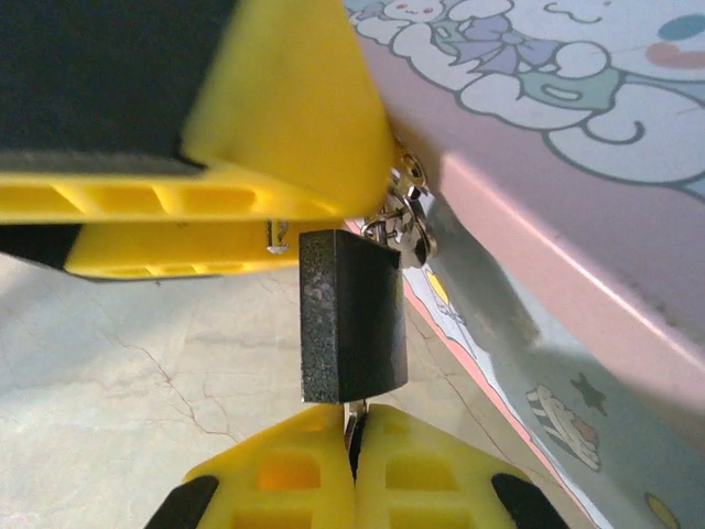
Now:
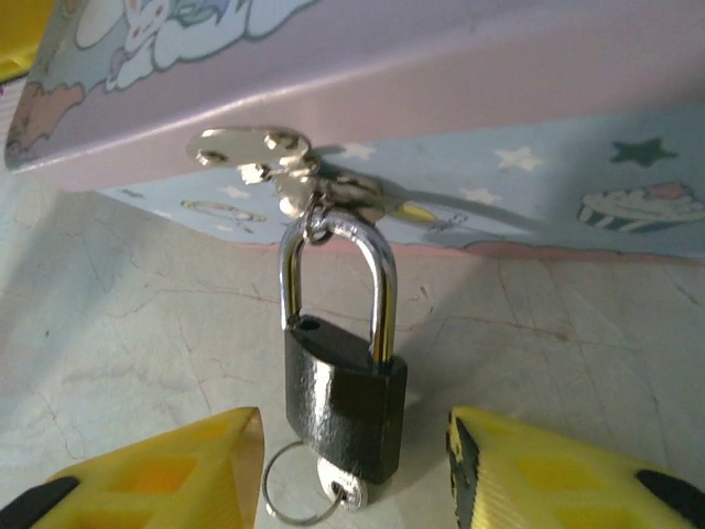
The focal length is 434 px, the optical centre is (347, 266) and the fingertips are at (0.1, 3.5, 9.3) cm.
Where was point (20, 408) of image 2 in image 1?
[104, 360]
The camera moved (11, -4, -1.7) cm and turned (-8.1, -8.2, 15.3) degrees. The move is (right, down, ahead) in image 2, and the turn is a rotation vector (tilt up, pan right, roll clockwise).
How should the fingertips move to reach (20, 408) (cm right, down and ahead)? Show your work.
Same point in image 1: (104, 360)
Lens distortion: small
Without the rotation = (104, 360) rotated by (8.1, 8.2, -15.3) degrees = (207, 341)
Parallax in x = 207 - 20 = 187 px
Pixels from centre = 207 - 347 = -140 px
Depth = (focal length · move right - pixels from centre · move ahead) / parallax = (434 · 11 - (-140) · (-1.7)) / 187 = (4774 - 238) / 187 = 4536 / 187 = 24.3 cm
Right of the camera ≈ -18.6 cm
Down from the camera ≈ 8.0 cm
Offset = (right, down, depth) - fingertips = (-18.6, 8.0, 24.3) - (0.1, 3.5, 9.3) = (-18.7, 4.5, 15.0) cm
Is that point where the fingertips would close? no
